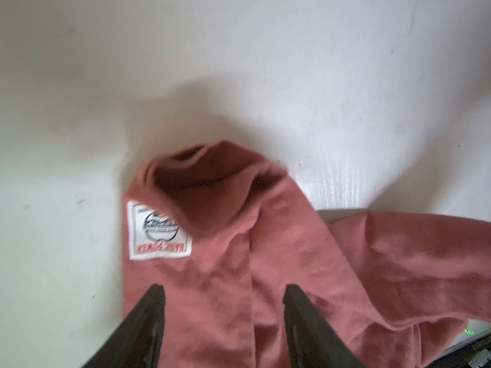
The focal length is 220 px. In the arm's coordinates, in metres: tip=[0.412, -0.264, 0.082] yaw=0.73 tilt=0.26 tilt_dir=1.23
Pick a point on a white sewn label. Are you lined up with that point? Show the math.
White sewn label: at (159, 231)
Spot straight below the gripper: (206, 235)
Gap right in the picture ~ -0.029 m
Gap up in the picture ~ 0.004 m
Picture right, in the arm's axes = (cos(yaw), sin(yaw)) = (cos(0.73), sin(0.73)) = (0.745, 0.667)
Picture up, in the arm's axes = (-sin(yaw), cos(yaw)) = (-0.667, 0.745)
Move = gap right * picture right + gap up * picture up = -0.029 * (0.745, 0.667) + 0.004 * (-0.667, 0.745) = (-0.024, -0.016) m
Goal = tip + move = (0.412, -0.264) + (-0.024, -0.016) = (0.388, -0.280) m
Length of the move = sqrt((-0.024)**2 + (-0.016)**2) = 0.029 m
Lined up (within 0.02 m)? 0.029 >= 0.02, so no
